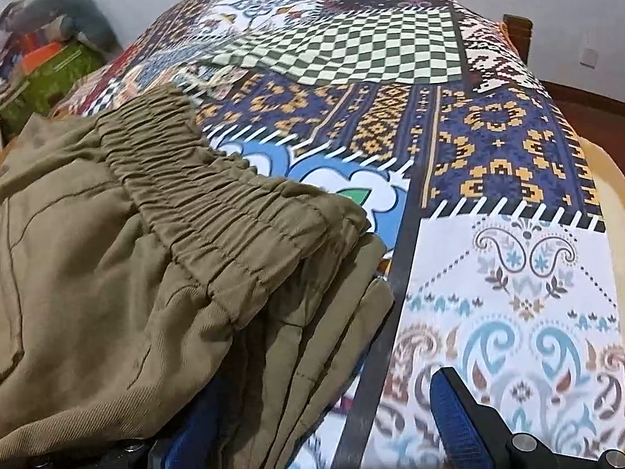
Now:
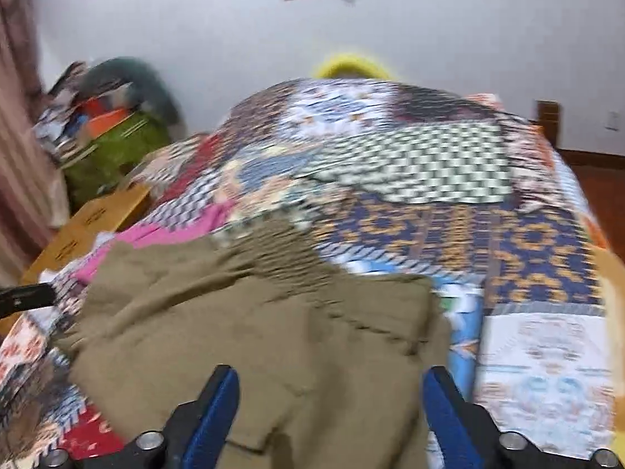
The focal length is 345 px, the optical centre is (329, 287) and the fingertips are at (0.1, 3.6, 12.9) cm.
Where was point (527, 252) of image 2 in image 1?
[484, 134]
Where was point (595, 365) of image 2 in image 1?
[592, 308]
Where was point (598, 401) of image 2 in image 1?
[601, 370]
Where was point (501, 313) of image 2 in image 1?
[441, 214]
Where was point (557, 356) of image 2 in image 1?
[532, 288]
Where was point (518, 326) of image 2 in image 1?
[470, 235]
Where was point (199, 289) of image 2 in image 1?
[27, 177]
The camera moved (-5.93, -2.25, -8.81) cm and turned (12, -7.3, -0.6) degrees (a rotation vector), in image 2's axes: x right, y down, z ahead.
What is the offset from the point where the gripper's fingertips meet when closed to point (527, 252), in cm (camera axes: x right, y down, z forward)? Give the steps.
Match in image 1: (484, 134)
Lens distortion: too large to triangulate
Depth ~ 26.9 cm
Right of the camera ~ 17.7 cm
Down from the camera ~ -3.1 cm
From the fingertips = (right, down, depth) - fingertips = (17.7, -3.1, 26.9) - (0.1, 3.6, 12.9) = (17.6, -6.7, 14.0) cm
Would the fingertips close on that exact spot? no
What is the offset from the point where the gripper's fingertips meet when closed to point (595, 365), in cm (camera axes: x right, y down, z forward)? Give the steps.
Match in image 1: (592, 308)
Lens distortion: too large to triangulate
Depth ~ 18.2 cm
Right of the camera ~ 18.5 cm
Down from the camera ~ 5.4 cm
From the fingertips = (right, down, depth) - fingertips = (18.5, 5.4, 18.2) - (0.1, 3.6, 12.9) = (18.4, 1.8, 5.3) cm
Would the fingertips close on that exact spot? no
